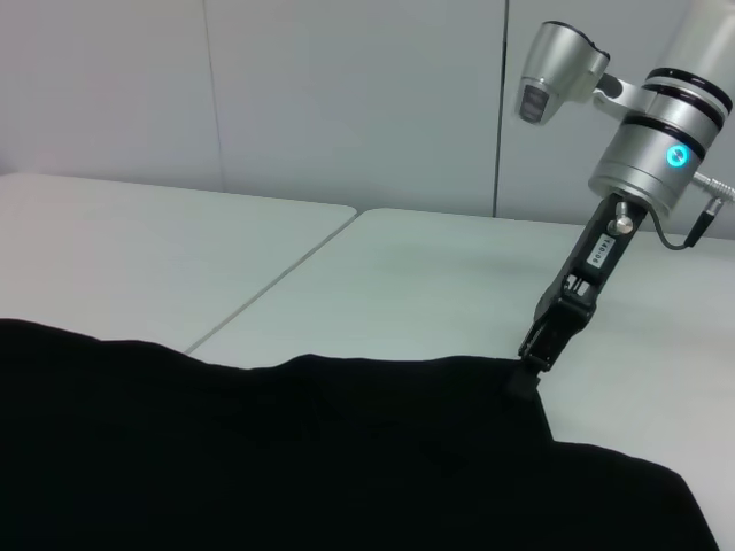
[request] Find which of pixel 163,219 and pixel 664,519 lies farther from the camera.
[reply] pixel 163,219
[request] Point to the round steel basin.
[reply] no round steel basin in view
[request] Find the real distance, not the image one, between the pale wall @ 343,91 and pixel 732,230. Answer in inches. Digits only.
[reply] 18.1
